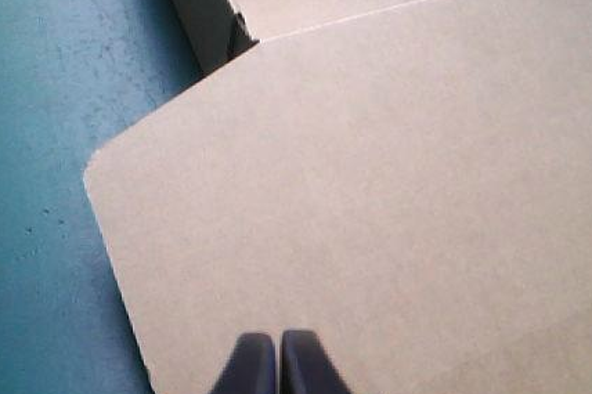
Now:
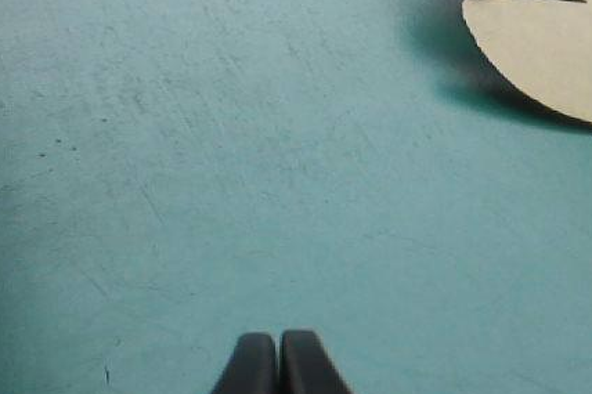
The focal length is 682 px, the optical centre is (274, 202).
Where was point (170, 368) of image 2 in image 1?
out of view
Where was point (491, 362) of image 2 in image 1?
out of view
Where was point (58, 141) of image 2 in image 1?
[43, 215]
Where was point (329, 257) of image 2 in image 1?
hidden
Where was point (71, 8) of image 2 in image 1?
[63, 22]
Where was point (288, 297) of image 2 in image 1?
out of view
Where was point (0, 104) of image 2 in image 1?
out of view
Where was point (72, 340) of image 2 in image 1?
out of view
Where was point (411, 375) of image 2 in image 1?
out of view
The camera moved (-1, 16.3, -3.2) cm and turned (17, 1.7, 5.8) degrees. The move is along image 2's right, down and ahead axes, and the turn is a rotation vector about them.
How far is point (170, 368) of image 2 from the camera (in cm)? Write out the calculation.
Same point in image 1: out of view, so can't triangulate
Estimated depth ≈ 30.0 cm
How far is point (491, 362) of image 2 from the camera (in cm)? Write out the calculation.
Same point in image 1: out of view, so can't triangulate
Estimated depth ≈ 32.6 cm
